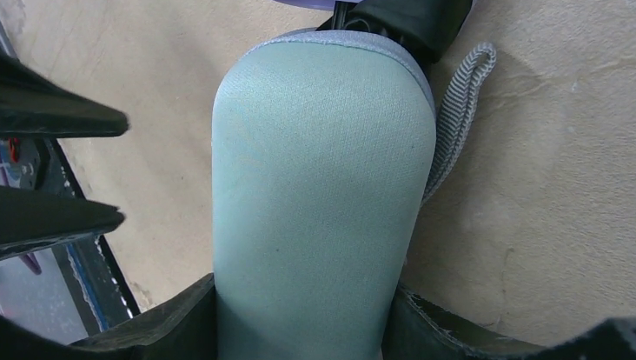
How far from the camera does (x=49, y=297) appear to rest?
45.3cm

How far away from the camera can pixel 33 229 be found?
0.138 m

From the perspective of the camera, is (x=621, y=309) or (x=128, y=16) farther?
(x=128, y=16)

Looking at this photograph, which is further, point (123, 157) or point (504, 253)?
point (123, 157)

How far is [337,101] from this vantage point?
0.090 metres

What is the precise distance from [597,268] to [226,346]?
11.3cm

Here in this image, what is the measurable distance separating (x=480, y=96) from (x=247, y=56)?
0.074 m

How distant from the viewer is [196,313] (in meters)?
0.101

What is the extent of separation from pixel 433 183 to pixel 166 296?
236mm

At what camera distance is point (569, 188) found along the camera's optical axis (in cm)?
11.1

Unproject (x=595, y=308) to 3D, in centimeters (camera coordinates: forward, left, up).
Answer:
(11.3, -8.2, -3.8)

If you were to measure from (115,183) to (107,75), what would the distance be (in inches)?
3.35

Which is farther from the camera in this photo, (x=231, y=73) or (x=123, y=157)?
(x=123, y=157)

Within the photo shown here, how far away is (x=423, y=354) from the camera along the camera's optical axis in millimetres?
84

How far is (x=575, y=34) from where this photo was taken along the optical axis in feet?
0.337

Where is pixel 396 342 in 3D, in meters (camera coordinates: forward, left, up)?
(0.105, -0.022, -0.045)

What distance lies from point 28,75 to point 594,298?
205 millimetres

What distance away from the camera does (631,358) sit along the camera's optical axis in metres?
0.035

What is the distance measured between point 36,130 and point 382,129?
112mm

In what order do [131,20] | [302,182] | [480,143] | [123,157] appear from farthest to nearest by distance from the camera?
[123,157] → [131,20] → [480,143] → [302,182]

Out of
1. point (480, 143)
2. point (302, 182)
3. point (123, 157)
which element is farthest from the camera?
point (123, 157)

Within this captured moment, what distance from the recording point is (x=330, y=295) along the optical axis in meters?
0.105

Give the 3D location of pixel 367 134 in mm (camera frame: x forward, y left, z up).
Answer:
(90, -12, 11)
